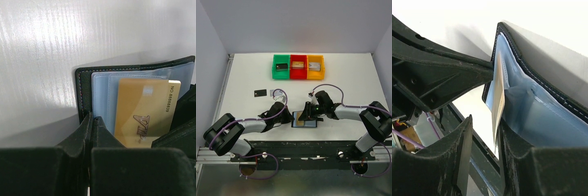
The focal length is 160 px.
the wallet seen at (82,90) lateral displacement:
left by 1 centimeter
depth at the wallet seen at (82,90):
14 centimeters
